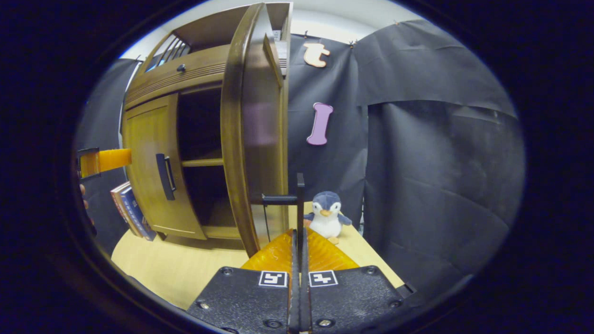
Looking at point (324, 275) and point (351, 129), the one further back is point (351, 129).
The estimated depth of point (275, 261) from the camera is 8 cm.
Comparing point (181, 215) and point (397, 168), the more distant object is point (397, 168).
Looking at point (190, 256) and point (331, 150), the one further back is point (331, 150).
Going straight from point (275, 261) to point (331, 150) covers 106 cm.
